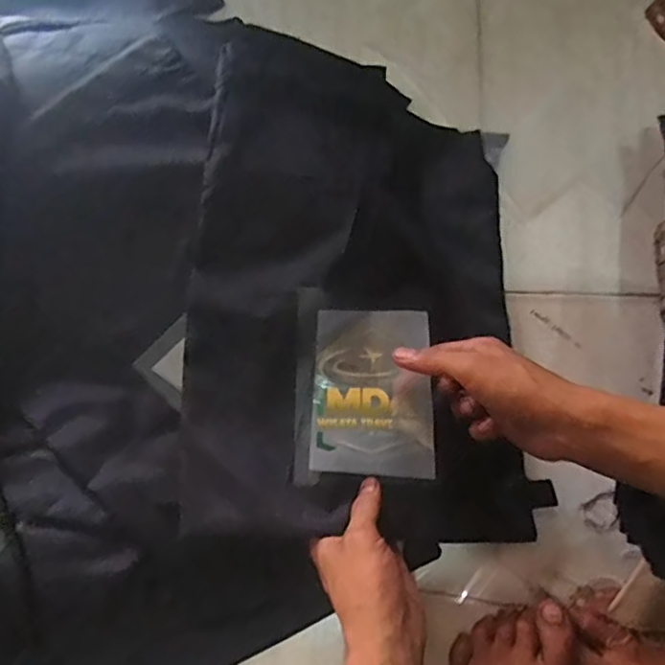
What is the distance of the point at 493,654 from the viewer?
0.46 m

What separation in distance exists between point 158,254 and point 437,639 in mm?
392

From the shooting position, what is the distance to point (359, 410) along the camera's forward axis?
467 mm

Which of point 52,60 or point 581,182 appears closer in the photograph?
point 52,60

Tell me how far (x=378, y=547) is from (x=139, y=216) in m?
0.31

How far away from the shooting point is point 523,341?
0.55 metres

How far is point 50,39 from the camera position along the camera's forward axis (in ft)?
1.63

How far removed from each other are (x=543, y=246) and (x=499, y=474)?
0.740 feet

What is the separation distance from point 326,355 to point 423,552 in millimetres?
191

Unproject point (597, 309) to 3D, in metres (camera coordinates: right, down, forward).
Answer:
(0.251, -0.021, 0.552)

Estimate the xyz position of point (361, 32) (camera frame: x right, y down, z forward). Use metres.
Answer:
(0.032, -0.325, 0.632)

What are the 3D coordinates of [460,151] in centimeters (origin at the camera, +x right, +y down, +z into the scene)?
(12.6, -17.9, 57.7)

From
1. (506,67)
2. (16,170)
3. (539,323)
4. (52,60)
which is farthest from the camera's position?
(506,67)

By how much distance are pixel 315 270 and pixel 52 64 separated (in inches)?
10.82

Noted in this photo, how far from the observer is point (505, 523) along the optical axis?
49.5cm

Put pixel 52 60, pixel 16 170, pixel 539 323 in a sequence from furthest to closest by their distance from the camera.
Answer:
pixel 539 323 → pixel 52 60 → pixel 16 170

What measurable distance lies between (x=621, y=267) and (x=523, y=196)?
116 millimetres

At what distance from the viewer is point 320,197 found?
0.49 metres

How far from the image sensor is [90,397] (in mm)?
454

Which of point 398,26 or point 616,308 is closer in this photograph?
point 616,308

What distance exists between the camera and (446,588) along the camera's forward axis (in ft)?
1.60

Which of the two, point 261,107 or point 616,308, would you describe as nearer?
point 261,107

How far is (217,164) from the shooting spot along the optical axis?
476mm
